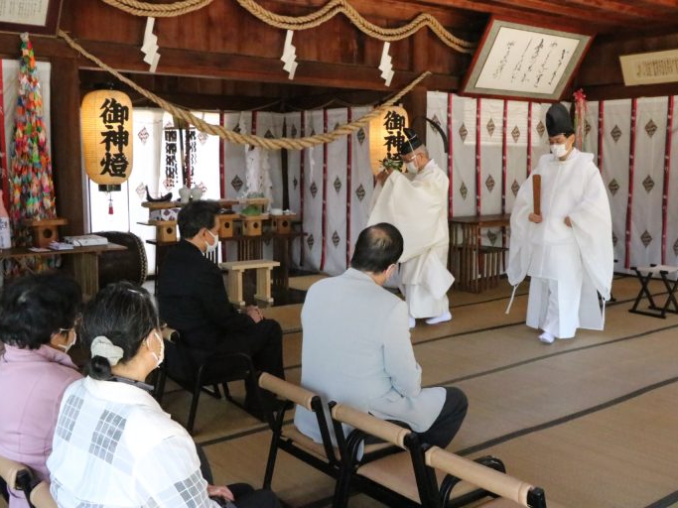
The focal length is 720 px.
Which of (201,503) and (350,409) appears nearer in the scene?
(201,503)

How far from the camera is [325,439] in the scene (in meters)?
2.31

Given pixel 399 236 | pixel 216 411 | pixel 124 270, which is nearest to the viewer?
pixel 399 236

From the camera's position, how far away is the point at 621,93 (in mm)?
7731

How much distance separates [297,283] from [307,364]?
5.19 metres

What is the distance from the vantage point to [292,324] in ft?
18.6

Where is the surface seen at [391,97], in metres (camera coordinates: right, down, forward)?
(0.50, -1.47, 6.79)

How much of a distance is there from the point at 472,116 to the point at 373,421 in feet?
19.6

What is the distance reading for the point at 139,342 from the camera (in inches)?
60.5

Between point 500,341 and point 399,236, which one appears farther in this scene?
point 500,341

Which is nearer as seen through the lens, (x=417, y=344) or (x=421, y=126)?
(x=417, y=344)

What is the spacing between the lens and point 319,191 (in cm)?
827

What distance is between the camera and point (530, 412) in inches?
145

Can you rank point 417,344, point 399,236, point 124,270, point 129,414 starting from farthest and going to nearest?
1. point 124,270
2. point 417,344
3. point 399,236
4. point 129,414

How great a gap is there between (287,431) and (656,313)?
14.4ft

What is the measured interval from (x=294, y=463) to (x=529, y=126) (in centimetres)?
598

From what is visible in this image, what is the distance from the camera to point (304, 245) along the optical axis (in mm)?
8604

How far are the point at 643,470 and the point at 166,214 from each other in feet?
17.1

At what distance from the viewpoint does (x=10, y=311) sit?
79.2 inches

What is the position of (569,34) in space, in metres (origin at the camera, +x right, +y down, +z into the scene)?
(2.33, -2.23, 7.29)

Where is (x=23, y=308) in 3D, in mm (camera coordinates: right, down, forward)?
(-881, 151, 2015)

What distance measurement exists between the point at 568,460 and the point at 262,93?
6.28 m

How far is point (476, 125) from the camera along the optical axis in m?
7.58
